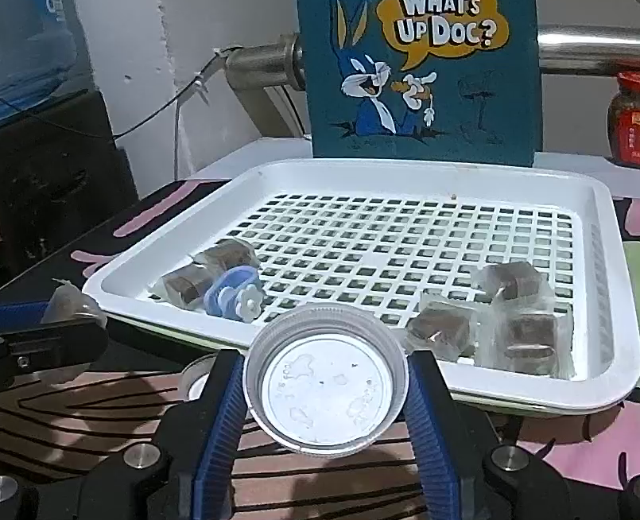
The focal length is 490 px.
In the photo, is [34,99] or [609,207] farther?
[34,99]

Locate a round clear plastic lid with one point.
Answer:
(326, 391)

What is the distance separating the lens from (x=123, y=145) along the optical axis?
0.675 metres

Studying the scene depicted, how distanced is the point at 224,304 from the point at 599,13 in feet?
5.185

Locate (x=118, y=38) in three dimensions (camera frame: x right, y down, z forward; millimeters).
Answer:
(-278, -302, 583)

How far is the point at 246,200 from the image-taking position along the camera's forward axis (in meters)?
0.437

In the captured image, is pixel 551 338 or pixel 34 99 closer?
pixel 551 338

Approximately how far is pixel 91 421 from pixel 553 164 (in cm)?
50.0

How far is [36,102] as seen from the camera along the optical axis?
0.521m

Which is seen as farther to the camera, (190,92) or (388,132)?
(190,92)

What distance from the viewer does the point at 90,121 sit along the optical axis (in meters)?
0.572

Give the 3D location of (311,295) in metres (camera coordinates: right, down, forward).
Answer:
(-0.005, 0.022, 0.301)

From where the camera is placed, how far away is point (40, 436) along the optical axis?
0.225 meters

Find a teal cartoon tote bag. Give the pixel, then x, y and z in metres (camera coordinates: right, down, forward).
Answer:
(414,44), at (0.102, -0.229, 0.481)

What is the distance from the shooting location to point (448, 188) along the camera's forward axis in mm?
401

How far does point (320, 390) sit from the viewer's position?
127mm

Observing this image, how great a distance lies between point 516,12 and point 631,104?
16.2 centimetres

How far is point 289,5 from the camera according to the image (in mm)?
801

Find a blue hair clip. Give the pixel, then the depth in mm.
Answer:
(238, 292), 276 mm

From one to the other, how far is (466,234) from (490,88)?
208 mm
